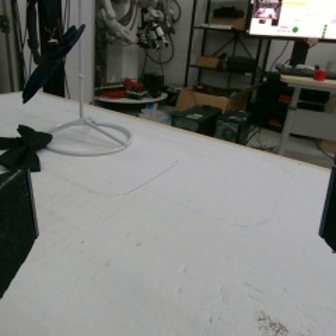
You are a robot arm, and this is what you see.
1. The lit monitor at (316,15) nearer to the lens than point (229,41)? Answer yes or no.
yes
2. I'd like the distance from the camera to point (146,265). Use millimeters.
223 mm
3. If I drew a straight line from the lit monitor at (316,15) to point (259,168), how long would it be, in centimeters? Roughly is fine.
145 cm
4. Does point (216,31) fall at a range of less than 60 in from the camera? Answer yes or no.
no
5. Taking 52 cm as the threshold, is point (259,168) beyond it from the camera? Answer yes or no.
no
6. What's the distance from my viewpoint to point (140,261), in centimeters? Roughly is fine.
23 cm
